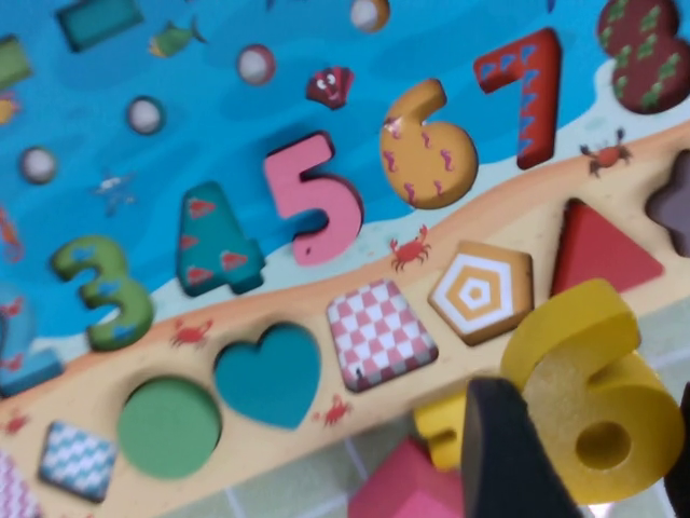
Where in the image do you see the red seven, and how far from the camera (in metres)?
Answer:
column 525, row 92, 0.203 m
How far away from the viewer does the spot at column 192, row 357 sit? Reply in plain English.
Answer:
0.223 m or so.
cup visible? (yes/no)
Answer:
no
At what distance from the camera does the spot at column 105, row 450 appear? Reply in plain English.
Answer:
Around 0.231 m.
